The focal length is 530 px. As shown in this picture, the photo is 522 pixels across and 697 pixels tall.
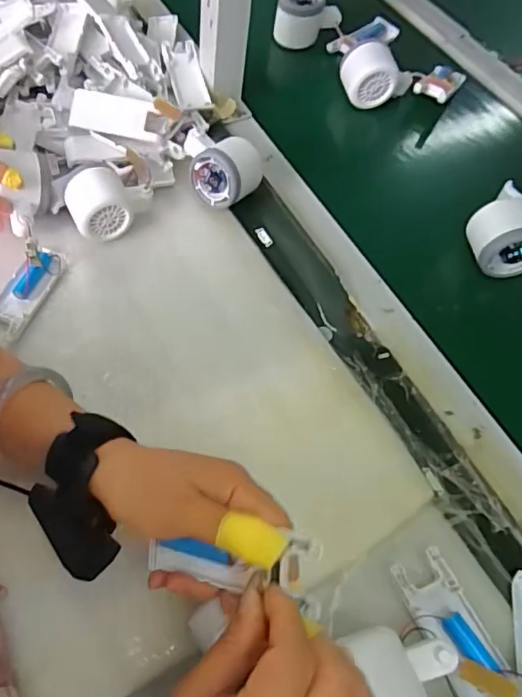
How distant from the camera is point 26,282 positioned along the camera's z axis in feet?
1.530

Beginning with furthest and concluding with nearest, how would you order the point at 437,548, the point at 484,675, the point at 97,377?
the point at 97,377, the point at 437,548, the point at 484,675

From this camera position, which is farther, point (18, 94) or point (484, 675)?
point (18, 94)

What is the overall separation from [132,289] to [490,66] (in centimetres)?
57.3

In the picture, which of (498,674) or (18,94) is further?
(18,94)

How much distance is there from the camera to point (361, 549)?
0.393 metres

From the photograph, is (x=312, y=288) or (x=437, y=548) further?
(x=312, y=288)

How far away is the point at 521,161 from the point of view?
69.0 cm

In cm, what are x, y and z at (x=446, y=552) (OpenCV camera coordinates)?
(12.7, 14.8, 40.4)

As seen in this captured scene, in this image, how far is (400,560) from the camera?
39.2 centimetres

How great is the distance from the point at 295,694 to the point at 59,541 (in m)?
0.169

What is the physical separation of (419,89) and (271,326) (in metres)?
0.380

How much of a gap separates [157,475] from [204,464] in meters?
0.027

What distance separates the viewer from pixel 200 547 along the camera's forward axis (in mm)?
294

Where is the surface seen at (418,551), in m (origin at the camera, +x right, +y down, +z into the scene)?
(0.107, 0.146, 0.399)

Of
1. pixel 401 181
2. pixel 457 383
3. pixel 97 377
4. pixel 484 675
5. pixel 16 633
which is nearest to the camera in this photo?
pixel 16 633

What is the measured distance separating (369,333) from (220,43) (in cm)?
35.5

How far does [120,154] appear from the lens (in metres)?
0.558

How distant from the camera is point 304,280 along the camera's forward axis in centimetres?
52.4

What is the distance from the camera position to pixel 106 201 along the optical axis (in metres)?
0.476

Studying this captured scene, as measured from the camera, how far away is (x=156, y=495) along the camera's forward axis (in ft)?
0.927

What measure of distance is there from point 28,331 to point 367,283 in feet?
1.053

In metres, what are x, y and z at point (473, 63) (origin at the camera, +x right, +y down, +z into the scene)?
(0.260, -0.361, 0.755)
